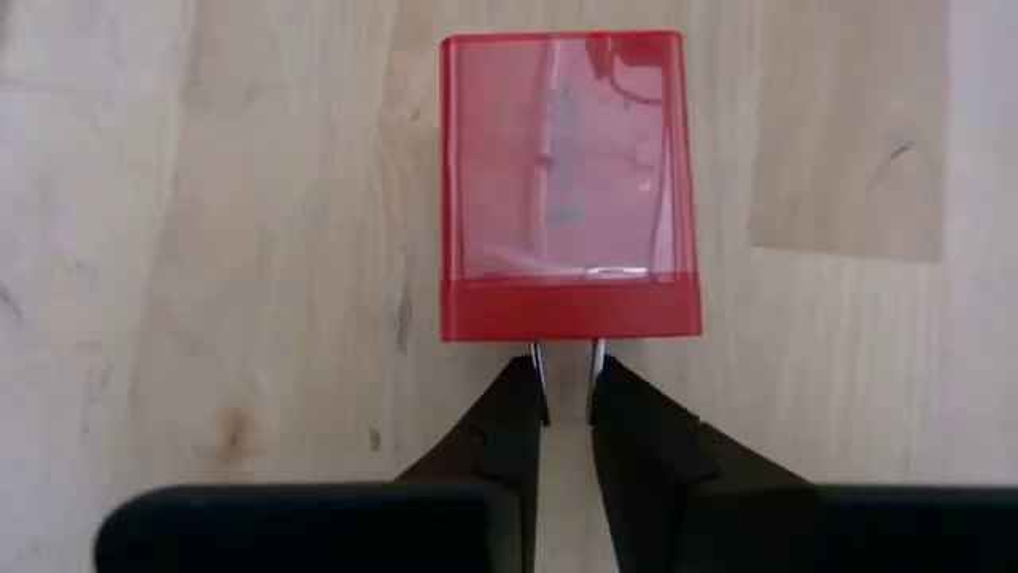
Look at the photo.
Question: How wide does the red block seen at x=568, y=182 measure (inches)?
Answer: 1.7 inches

